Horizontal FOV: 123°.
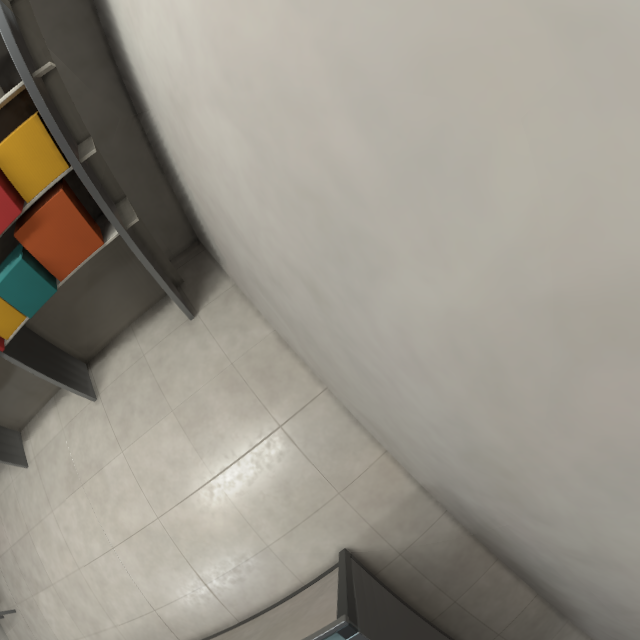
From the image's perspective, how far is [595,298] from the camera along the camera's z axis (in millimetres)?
178

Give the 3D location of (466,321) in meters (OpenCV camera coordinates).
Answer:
(0.192, 0.002, 0.357)

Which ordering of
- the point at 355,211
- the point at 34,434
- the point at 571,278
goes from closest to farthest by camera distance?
the point at 571,278 < the point at 355,211 < the point at 34,434

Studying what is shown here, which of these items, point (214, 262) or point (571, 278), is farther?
point (214, 262)

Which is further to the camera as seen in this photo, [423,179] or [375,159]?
[375,159]

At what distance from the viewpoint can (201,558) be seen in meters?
1.215

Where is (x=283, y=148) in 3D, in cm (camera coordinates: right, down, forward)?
(-6.0, -28.4, 43.3)

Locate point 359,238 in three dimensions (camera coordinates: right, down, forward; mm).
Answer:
(61, -126, 444)

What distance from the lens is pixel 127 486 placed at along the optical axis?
1414 millimetres

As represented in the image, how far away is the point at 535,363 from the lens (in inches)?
11.26

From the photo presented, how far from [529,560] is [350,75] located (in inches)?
60.11

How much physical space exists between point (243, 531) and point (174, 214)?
7.204 feet

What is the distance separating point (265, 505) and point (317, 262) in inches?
54.36

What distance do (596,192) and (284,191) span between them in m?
0.510

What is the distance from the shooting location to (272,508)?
1.367 metres

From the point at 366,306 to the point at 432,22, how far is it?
49.2cm

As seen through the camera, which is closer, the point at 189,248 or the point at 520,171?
the point at 520,171

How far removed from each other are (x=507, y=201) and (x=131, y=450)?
213.9 cm

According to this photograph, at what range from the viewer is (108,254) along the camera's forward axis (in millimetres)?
1494

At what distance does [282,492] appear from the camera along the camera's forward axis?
140.9 cm

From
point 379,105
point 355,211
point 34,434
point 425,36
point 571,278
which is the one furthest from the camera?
point 34,434

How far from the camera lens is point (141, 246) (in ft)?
4.868

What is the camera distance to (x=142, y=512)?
1.337 meters
